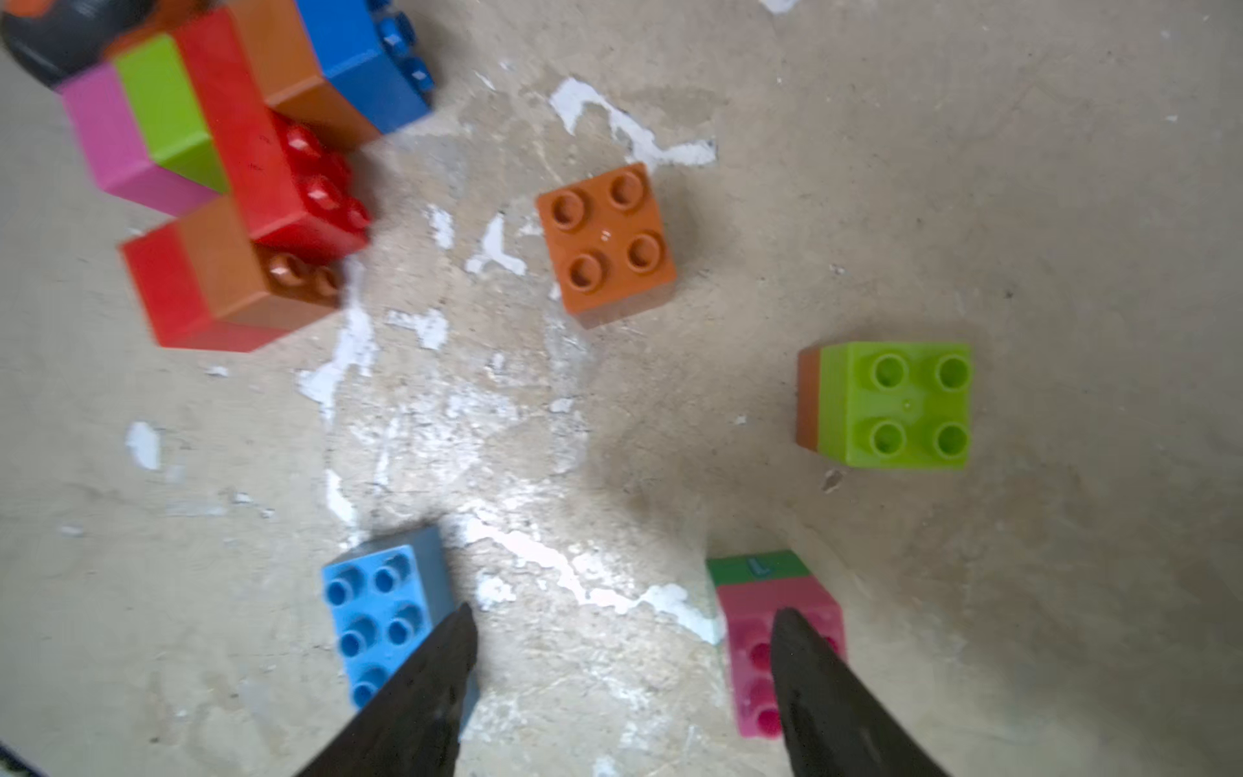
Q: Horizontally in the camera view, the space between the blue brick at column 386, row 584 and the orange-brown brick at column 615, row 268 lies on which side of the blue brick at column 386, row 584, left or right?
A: right
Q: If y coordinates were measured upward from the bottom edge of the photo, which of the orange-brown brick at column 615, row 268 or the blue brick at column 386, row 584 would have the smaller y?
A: the blue brick
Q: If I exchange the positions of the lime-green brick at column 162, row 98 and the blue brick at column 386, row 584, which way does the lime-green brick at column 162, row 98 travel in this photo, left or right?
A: right
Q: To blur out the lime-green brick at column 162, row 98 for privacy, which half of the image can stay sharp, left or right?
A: right
